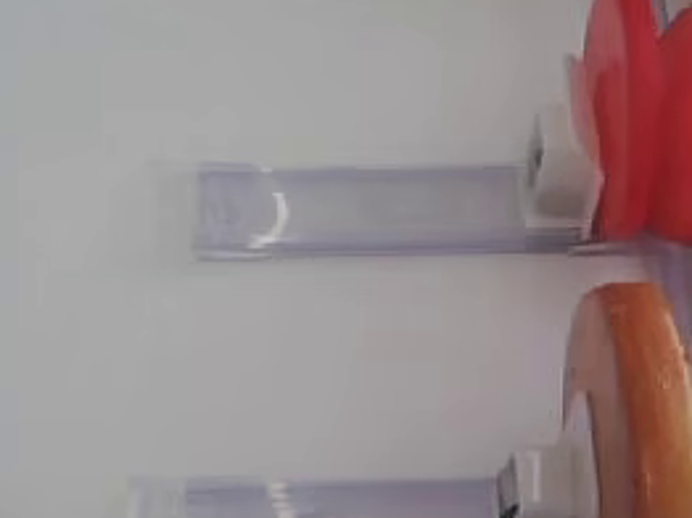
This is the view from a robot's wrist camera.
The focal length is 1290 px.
What depth does the camera see point (310, 239) at (centimeters)? 43.2 centimetres
What's the range from the camera to point (542, 91) (centimeters)? 46.4 centimetres
need distance point (452, 212) to point (487, 297)
[centimeters] 3.4 centimetres
what's the real distance point (310, 239) to point (96, 120)
[centimeters] 8.9 centimetres
Give the depth of point (452, 212) relative to the camera. [centimeters] 43.7 centimetres
Depth estimate for point (236, 146), please. [centimeters] 45.1 centimetres
